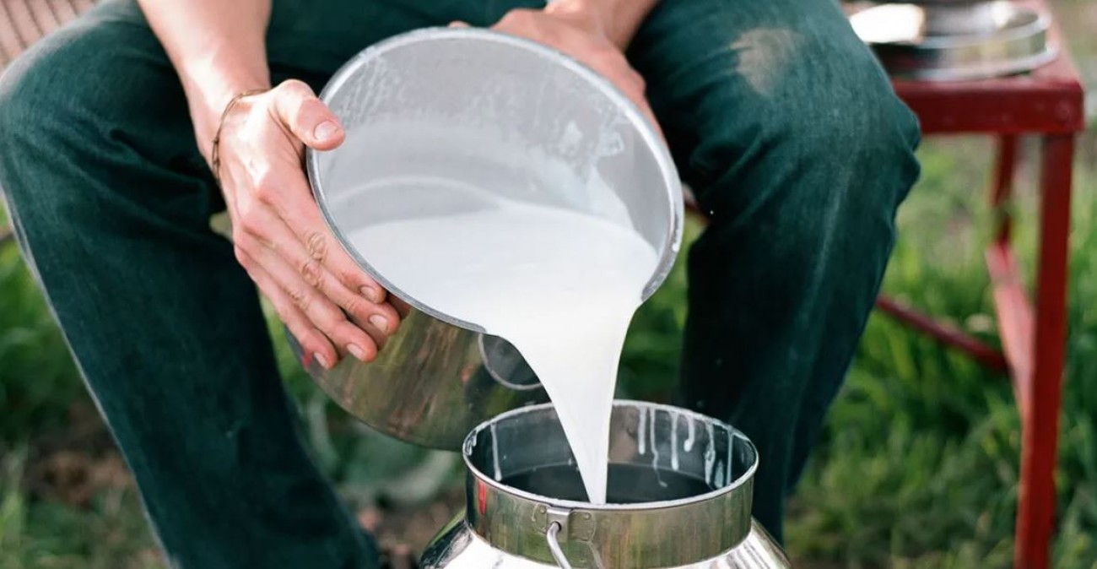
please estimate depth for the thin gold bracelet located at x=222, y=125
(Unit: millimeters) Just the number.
1480
